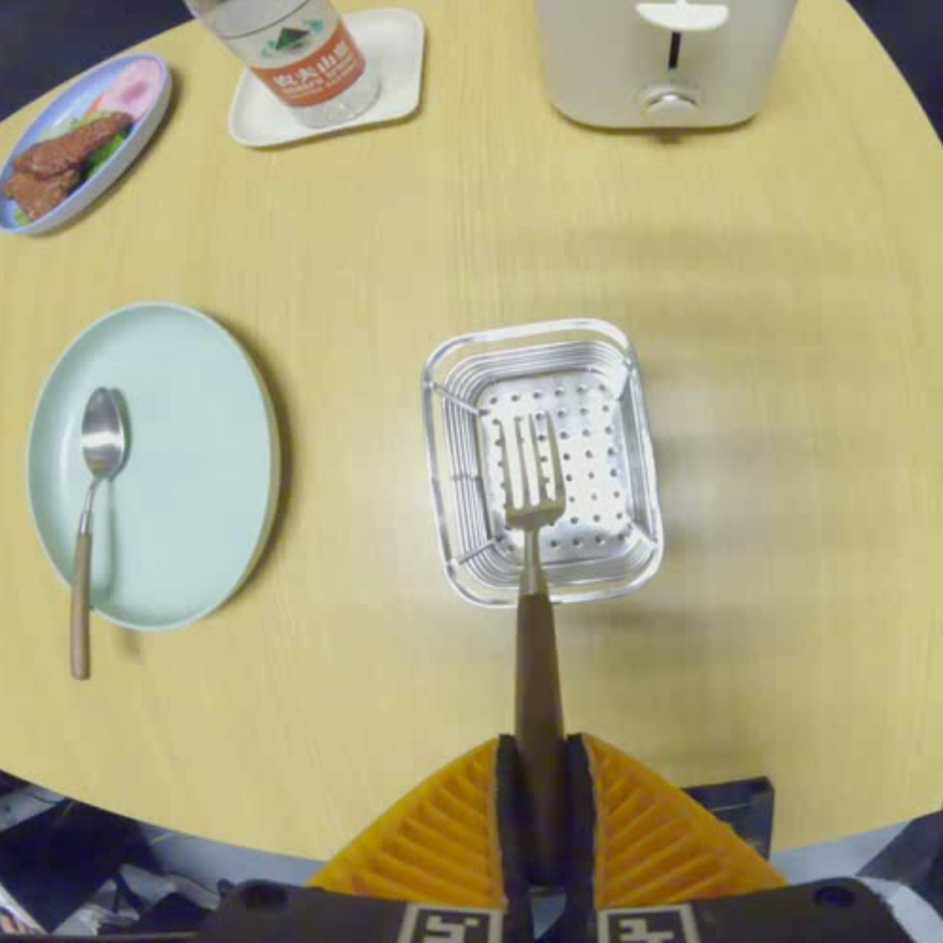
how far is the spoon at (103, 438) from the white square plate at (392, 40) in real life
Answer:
Approx. 36.4cm.
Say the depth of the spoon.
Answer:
Approx. 30.6cm.
